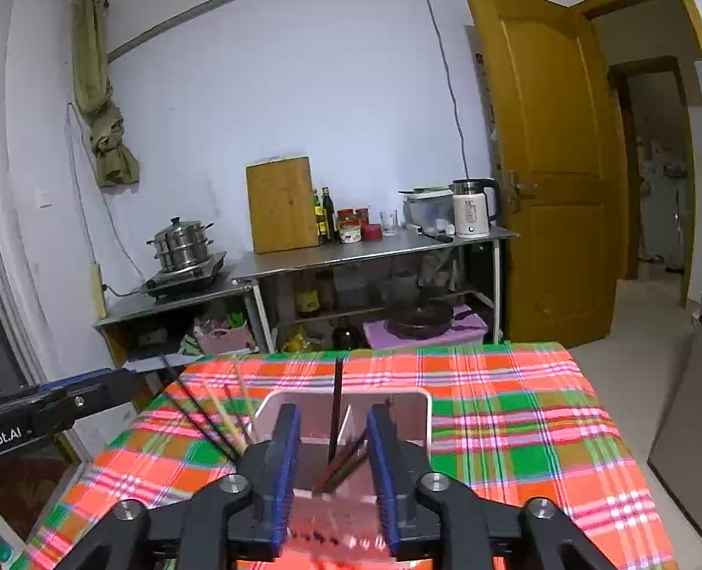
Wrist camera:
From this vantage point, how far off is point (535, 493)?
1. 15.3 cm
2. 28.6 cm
2
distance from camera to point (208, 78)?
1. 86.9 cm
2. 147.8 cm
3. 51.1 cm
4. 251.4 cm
2
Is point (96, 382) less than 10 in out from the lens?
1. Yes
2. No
1
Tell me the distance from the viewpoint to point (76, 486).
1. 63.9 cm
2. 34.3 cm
2
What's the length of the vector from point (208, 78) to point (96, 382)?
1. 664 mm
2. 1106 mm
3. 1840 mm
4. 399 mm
3
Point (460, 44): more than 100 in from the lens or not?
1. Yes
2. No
2
